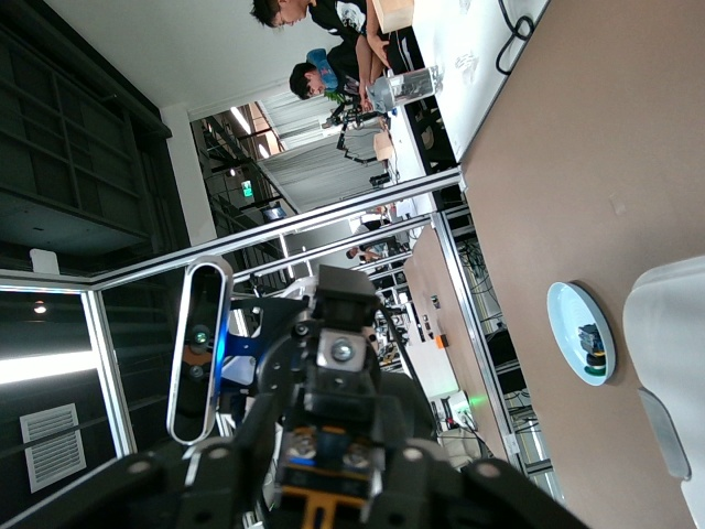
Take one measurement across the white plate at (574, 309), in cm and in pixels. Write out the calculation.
Actual span ~ 17.3 cm
Opposite edges: (557, 282), (605, 380)
Apparent span = sqrt((605 - 557)**2 + (380 - 282)**2) = 109 px
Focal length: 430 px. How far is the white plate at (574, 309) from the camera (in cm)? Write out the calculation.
Depth = focal length * actual span / apparent span = 430 * 17.3 / 109 = 68.2 cm
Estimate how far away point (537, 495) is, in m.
0.10
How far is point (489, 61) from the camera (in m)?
0.81
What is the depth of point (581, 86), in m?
0.55
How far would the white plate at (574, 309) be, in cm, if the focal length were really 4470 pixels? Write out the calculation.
Depth = focal length * actual span / apparent span = 4470 * 17.3 / 109 = 709.5 cm
